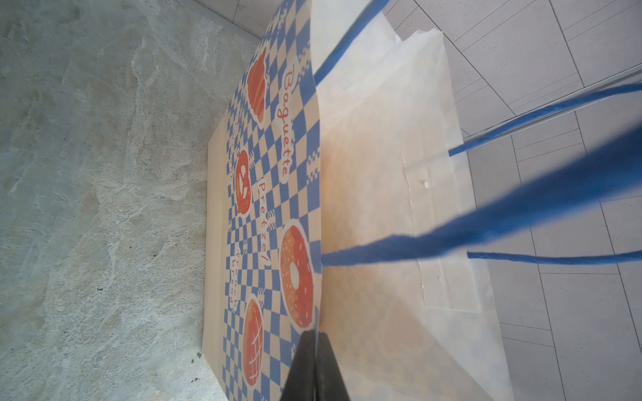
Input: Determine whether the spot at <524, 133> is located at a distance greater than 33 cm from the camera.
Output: yes
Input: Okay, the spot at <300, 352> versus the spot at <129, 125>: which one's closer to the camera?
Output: spot at <300, 352>
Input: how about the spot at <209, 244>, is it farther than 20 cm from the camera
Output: yes
